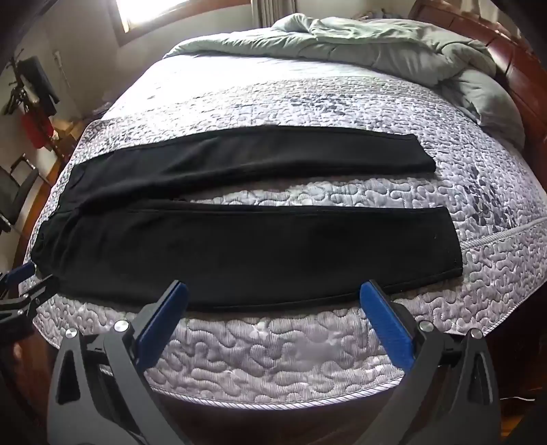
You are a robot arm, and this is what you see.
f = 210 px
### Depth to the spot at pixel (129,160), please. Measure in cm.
Approx. 38.5 cm.

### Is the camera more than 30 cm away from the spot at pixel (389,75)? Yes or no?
Yes.

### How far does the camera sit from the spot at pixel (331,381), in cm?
Approx. 18.3 cm.

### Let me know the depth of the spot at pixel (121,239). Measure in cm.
Approx. 28.1 cm.

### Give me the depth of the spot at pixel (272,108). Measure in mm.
Approx. 455 mm.

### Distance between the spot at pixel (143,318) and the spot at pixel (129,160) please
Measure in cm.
Approx. 45.9 cm.

